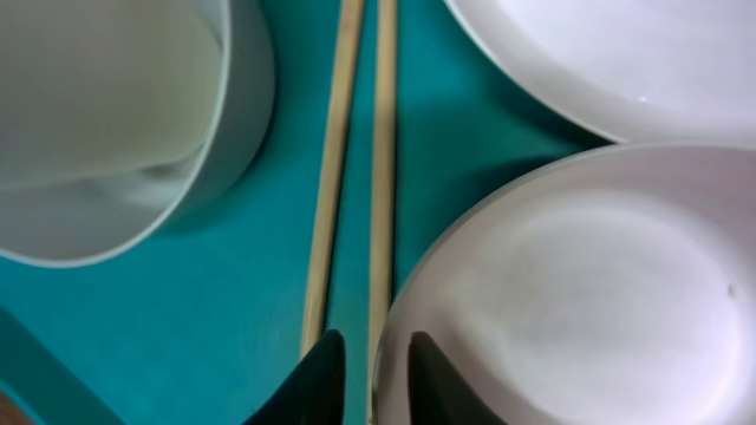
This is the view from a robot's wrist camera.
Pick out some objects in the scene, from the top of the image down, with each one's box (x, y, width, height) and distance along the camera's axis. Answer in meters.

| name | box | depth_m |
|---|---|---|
| wooden chopstick | [300, 0, 64, 358] | 0.139 |
| wooden chopstick | [367, 0, 31, 424] | 0.126 |

